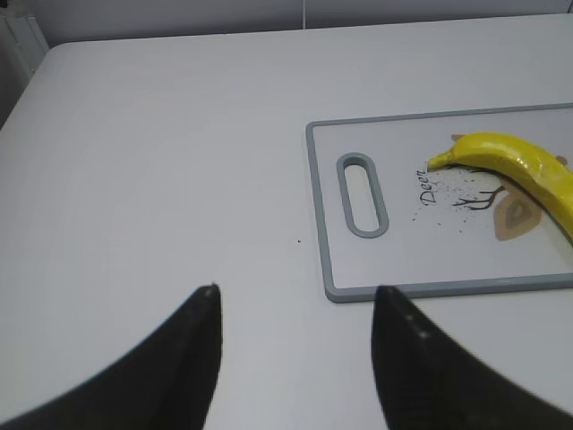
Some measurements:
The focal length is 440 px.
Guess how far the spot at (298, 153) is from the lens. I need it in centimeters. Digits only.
50

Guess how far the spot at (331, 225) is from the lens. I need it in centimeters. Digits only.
43

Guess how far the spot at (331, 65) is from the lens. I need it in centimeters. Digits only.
61

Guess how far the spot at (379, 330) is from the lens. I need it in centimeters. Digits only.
11

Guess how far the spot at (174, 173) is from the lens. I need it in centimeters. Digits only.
49

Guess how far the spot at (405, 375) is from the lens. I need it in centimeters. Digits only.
9

